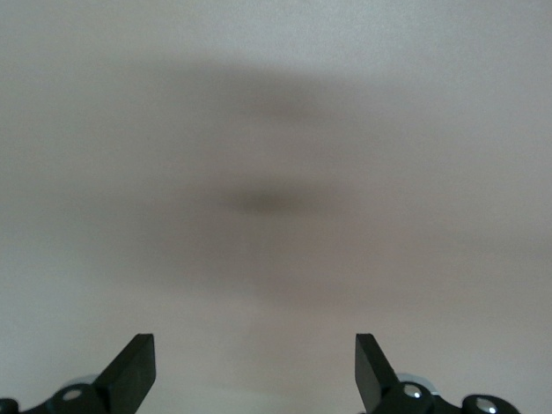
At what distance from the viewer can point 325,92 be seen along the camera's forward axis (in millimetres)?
287

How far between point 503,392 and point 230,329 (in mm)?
328

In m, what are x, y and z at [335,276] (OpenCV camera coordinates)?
(0.062, 0.072, 0.353)

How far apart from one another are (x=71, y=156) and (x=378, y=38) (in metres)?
0.291

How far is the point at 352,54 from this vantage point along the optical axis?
275mm

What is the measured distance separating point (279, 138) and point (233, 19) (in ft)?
0.330

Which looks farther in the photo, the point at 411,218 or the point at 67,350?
the point at 67,350

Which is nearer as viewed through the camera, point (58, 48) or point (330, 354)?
point (58, 48)

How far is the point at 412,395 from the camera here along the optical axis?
0.335ft

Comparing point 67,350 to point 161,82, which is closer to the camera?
point 161,82

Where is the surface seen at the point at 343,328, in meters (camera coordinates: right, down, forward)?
(0.074, 0.132, 0.370)

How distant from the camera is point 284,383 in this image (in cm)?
40.2

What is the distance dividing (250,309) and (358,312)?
0.117 m

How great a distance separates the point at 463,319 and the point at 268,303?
8.21 inches

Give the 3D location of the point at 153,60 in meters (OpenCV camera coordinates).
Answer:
(-0.102, -0.122, 0.284)

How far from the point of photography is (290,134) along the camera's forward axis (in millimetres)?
303

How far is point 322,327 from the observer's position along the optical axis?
371 mm

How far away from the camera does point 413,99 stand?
0.286 metres

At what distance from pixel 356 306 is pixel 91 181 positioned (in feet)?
0.974

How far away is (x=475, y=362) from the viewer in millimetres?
378

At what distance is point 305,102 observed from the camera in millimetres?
291
